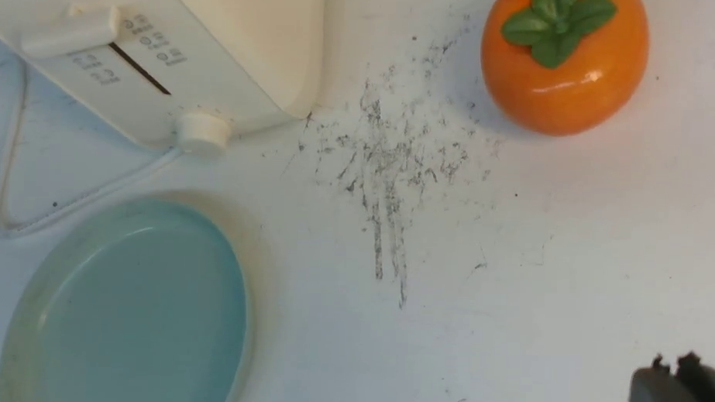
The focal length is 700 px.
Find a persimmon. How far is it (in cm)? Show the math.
Position in the image: (564, 48)
Opposite edges: (481, 46), (648, 46)
Span in the image = 648 - 481 = 167 px
True span ≈ 8.1 cm
Depth = focal length · true span / span in the image = 700 · 8.1 / 167 = 34.0 cm
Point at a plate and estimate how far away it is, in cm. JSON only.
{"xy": [126, 340], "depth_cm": 45.6}
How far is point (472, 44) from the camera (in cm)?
43.0
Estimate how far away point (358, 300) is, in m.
0.404
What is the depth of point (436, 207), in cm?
40.3
